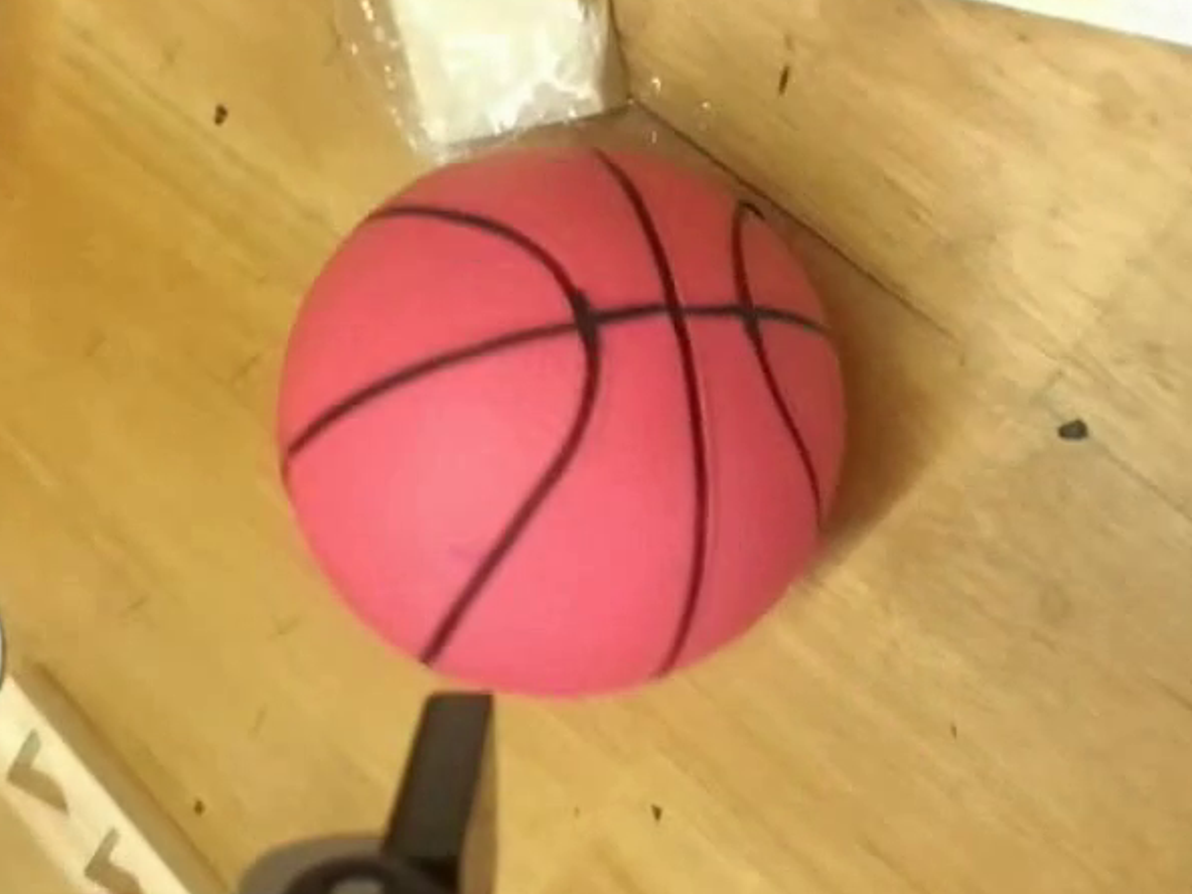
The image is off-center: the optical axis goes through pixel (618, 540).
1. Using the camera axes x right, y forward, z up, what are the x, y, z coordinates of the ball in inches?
(-0.4, 10.1, 1.1)
